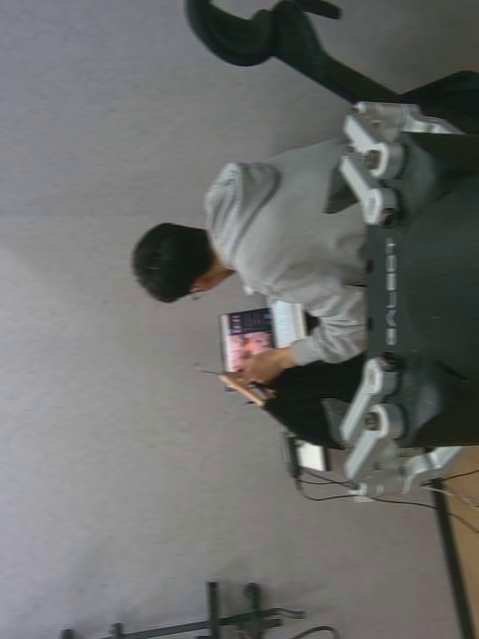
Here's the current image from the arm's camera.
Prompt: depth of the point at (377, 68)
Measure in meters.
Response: 1.27

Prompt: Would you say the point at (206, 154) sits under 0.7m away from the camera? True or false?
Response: false

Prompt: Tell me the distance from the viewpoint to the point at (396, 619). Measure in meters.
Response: 1.63

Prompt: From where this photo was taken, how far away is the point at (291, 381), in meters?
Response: 1.01

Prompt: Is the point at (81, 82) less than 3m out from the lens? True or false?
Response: true

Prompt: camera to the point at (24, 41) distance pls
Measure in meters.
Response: 1.09

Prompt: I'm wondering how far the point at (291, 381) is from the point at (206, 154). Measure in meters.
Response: 1.04

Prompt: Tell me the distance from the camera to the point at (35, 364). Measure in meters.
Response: 1.70

